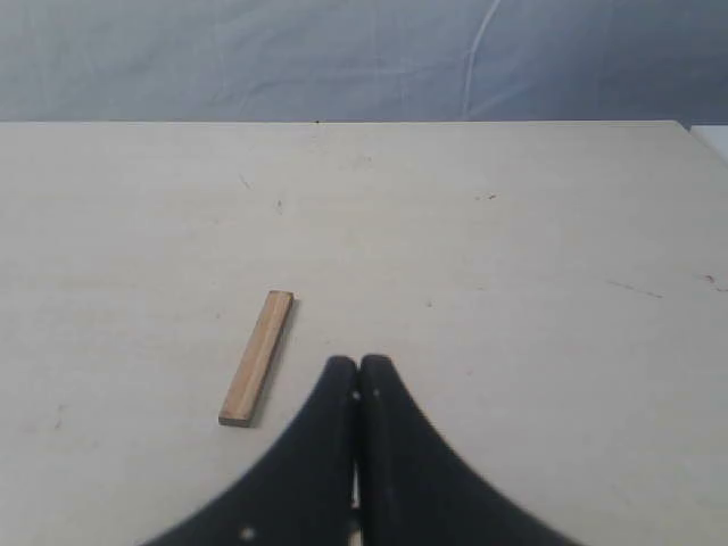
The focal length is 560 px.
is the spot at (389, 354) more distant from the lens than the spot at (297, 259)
No.
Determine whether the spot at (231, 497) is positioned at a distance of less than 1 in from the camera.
No.
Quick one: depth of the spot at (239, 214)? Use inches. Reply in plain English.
Roughly 20.4 in.
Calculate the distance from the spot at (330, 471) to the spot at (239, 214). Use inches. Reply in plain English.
Looks like 18.1 in.
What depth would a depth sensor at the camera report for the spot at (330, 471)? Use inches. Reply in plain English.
It's 2.9 in away.
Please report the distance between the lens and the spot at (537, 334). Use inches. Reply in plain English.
It's roughly 15.4 in from the lens.
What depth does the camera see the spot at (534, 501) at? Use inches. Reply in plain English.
It's roughly 11.5 in from the lens.
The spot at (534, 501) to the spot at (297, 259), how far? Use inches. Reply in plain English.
My estimate is 9.9 in.
